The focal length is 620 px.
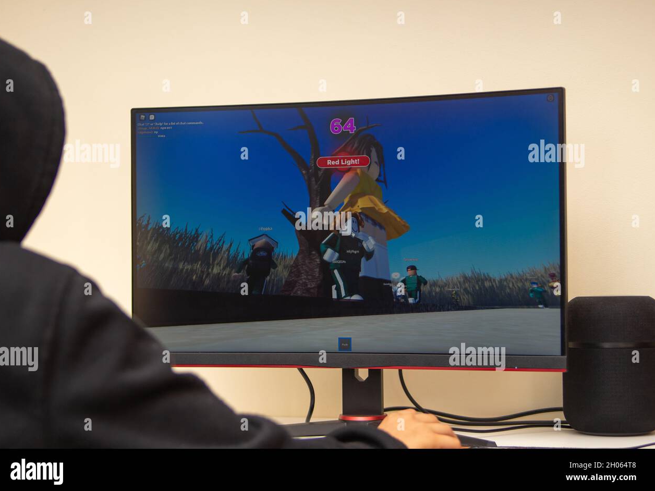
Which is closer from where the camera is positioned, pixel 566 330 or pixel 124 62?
pixel 566 330

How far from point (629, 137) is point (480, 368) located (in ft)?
1.87

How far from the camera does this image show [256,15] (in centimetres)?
140

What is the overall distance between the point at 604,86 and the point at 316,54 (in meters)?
0.60

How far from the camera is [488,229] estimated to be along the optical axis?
105 cm

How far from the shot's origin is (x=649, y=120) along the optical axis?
1212mm

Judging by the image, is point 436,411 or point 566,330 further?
point 436,411

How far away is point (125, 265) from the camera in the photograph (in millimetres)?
1418

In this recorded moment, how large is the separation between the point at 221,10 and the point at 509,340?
963mm

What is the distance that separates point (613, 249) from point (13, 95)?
110 cm

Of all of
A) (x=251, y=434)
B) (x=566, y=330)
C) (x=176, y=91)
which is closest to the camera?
(x=251, y=434)

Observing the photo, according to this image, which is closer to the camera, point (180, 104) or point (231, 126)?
point (231, 126)

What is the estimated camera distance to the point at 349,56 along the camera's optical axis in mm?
1348

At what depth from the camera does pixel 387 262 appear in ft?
3.57

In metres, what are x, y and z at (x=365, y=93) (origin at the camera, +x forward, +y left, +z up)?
(1.33, -0.08, 0.33)

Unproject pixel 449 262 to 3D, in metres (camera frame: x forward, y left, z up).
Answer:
(1.06, -0.21, -0.03)

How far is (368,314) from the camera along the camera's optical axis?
3.55ft

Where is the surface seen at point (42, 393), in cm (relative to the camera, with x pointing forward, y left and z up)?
(35, 16, -8)

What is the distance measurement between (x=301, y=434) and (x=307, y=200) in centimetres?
40

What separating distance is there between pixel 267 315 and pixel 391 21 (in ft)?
2.26

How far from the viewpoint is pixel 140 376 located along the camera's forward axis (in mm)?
376

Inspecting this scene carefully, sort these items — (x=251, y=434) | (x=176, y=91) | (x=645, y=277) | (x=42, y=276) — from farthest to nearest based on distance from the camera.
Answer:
(x=176, y=91) → (x=645, y=277) → (x=251, y=434) → (x=42, y=276)

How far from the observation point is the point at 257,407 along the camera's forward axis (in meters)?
1.32
